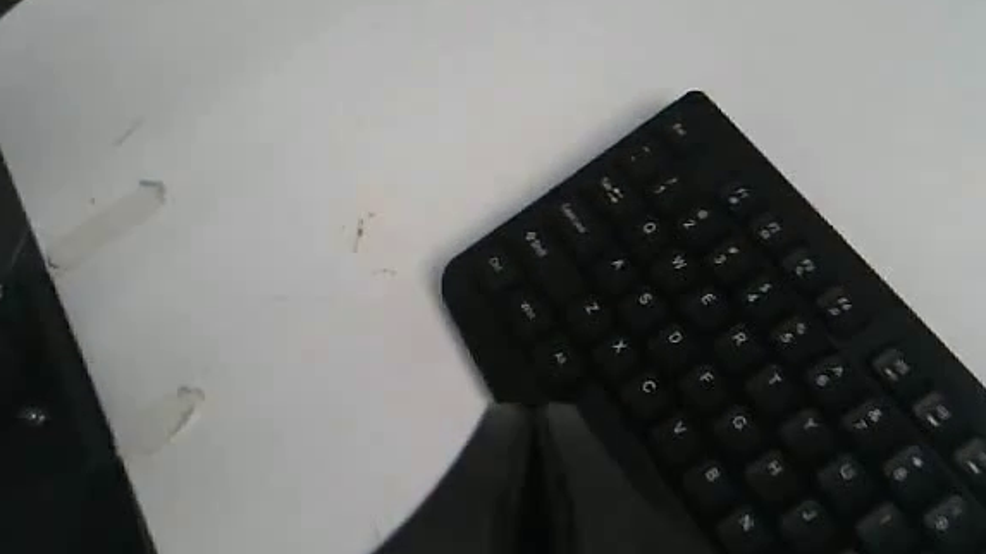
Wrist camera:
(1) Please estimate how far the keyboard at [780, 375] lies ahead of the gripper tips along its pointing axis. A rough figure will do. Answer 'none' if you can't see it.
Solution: approx. 7 in
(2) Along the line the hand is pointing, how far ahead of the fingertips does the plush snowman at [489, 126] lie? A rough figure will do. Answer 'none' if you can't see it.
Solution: none
